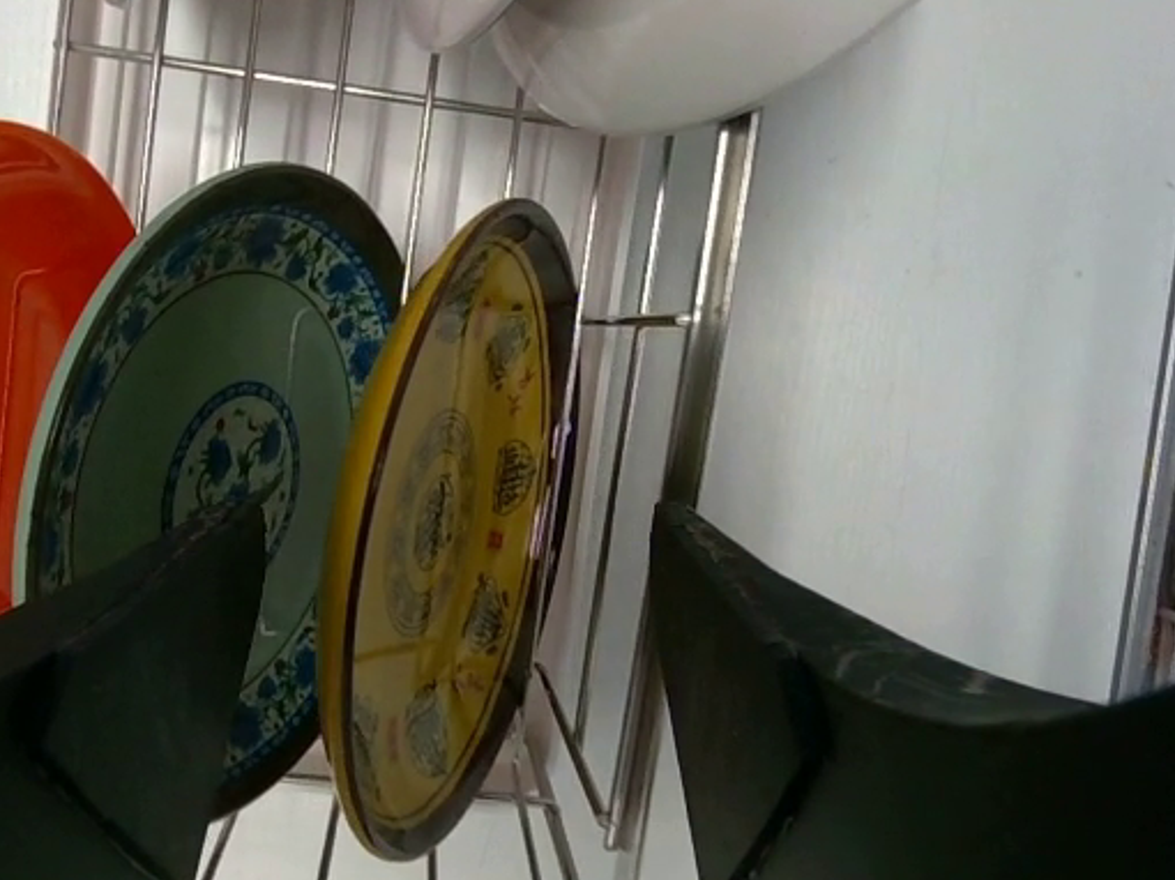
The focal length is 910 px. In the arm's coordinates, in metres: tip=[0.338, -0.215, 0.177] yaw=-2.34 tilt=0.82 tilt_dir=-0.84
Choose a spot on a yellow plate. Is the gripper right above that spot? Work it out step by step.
Yellow plate: at (438, 537)
Where the gripper would land: (445, 473)
Gap right in the image ~ -0.002 m
Gap up in the image ~ -0.018 m
Image right, in the arm's axes = (cos(yaw), sin(yaw)) = (cos(-2.34), sin(-2.34)) = (-0.696, -0.718)
Image up, in the arm's axes = (-sin(yaw), cos(yaw)) = (0.718, -0.696)
Move = gap right * image right + gap up * image up = -0.002 * (-0.696, -0.718) + (-0.018) * (0.718, -0.696) = (-0.012, 0.014) m
New position = tip + move = (0.338, -0.215) + (-0.012, 0.014) = (0.326, -0.201) m
Length of the move = sqrt((-0.012)**2 + 0.014**2) = 0.018 m
Lined up (within 0.02 m)? 0.018 < 0.02, so yes
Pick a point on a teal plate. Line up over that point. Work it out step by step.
Teal plate: at (222, 349)
Where the gripper would land: (445, 473)
Gap right in the image ~ -0.050 m
Gap up in the image ~ 0.029 m
Image right, in the arm's axes = (cos(yaw), sin(yaw)) = (cos(-2.34), sin(-2.34)) = (-0.696, -0.718)
Image up, in the arm's axes = (-sin(yaw), cos(yaw)) = (0.718, -0.696)
Move = gap right * image right + gap up * image up = -0.050 * (-0.696, -0.718) + 0.029 * (0.718, -0.696) = (0.056, 0.016) m
New position = tip + move = (0.338, -0.215) + (0.056, 0.016) = (0.394, -0.199) m
Length of the move = sqrt(0.056**2 + 0.016**2) = 0.058 m
Lined up before the move (within 0.02 m)? 0.058 >= 0.02, so no
